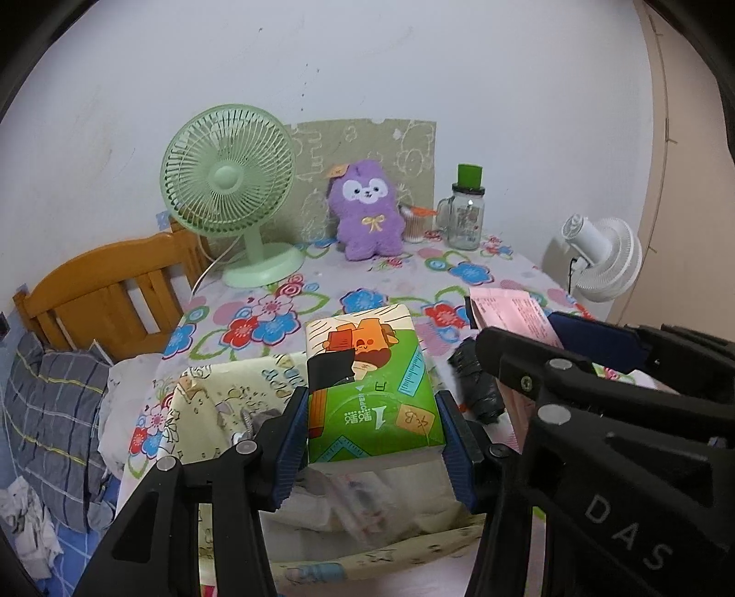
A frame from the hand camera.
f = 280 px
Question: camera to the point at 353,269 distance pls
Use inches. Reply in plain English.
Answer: Looking through the camera, the point at 353,269 is about 20.5 inches away.

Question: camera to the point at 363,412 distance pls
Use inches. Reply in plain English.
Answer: Looking through the camera, the point at 363,412 is about 4.0 inches away.

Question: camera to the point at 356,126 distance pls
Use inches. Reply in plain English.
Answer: Looking through the camera, the point at 356,126 is about 20.0 inches away.

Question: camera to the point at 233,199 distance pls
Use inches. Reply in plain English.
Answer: Looking through the camera, the point at 233,199 is about 13.9 inches away.

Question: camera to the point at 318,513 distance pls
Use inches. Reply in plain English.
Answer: Looking through the camera, the point at 318,513 is about 7.3 inches away.

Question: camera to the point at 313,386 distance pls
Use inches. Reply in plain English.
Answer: Looking through the camera, the point at 313,386 is about 4.4 inches away.

